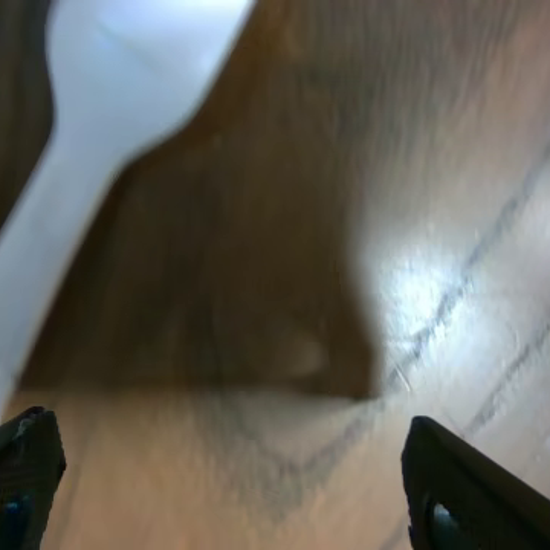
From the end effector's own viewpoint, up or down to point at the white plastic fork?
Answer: up
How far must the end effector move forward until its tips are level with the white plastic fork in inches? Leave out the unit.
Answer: 0.7
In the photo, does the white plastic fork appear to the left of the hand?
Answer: yep
